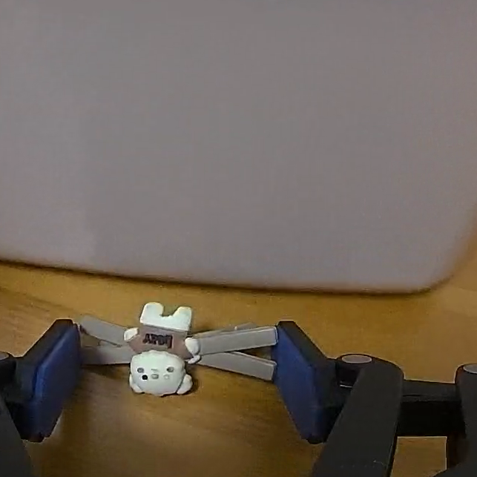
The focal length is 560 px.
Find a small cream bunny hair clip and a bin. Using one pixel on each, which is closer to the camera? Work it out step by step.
Small cream bunny hair clip: pixel (158, 357), depth ≈ 15.3 cm
Bin: pixel (144, 101), depth ≈ 12.3 cm
Comparison: 12.3 < 15.3
Closer to the camera: bin
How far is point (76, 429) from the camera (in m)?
0.148
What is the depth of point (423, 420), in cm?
8.7
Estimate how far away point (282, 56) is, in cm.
11.2
